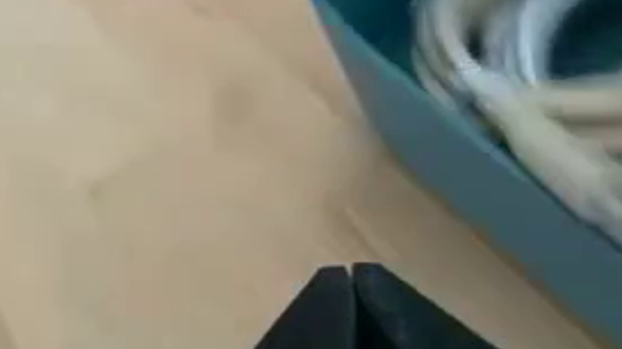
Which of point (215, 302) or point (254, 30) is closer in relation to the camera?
point (215, 302)

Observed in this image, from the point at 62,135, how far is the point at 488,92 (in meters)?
0.185

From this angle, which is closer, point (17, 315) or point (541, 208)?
point (541, 208)

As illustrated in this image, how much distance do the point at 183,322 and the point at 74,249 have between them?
2.16 inches

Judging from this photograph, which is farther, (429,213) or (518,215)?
(429,213)

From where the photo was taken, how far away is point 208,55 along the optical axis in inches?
12.15

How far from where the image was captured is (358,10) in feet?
0.825

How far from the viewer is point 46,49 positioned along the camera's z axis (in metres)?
0.331

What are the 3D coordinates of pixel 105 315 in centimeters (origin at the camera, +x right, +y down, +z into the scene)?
(-6.9, 4.8, 24.5)

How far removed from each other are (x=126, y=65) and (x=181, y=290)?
4.56 inches

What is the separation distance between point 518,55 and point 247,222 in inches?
4.12

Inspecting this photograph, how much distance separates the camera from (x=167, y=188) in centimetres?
27.1

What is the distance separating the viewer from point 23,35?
339 millimetres

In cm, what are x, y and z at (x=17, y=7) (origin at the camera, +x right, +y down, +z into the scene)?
(-14.4, -8.1, 35.1)

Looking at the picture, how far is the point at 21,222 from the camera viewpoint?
274 mm

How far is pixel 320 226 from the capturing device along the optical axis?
25.1 centimetres

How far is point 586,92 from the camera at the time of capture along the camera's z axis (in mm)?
173

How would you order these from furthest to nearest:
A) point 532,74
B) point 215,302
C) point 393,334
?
point 215,302 > point 532,74 > point 393,334

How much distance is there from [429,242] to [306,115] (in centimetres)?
7.2

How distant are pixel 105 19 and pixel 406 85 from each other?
19.9cm

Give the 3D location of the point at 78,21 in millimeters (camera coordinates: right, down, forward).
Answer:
(-109, -71, 337)

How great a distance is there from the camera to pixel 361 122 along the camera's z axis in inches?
10.77

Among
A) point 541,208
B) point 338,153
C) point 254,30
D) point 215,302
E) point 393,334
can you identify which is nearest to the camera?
point 393,334
